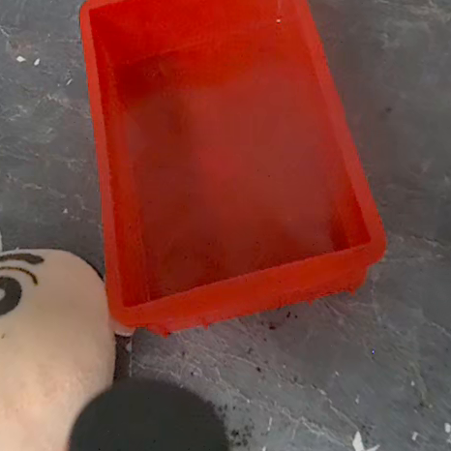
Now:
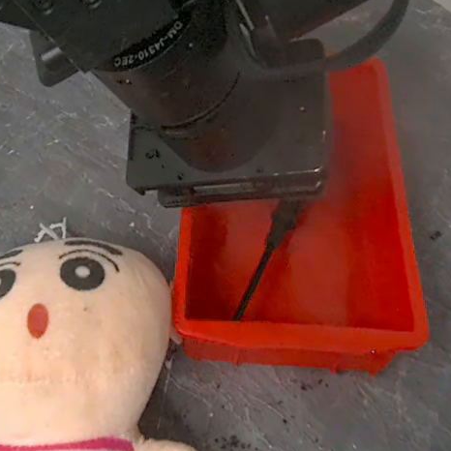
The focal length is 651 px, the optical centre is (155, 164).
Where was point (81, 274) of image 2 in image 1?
out of view
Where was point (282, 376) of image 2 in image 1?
[248, 322]
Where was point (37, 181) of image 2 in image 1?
out of view
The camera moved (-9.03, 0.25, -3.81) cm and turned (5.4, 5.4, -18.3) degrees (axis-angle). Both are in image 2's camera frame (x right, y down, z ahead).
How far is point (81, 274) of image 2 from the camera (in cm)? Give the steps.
In image 1: out of view, so can't triangulate
Depth by eye ≈ 33.0 cm
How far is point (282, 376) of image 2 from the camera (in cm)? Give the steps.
In image 1: (248, 322)
Lens distortion: small, but non-square pixels can throw off triangulation
Depth by eye ≈ 38.8 cm
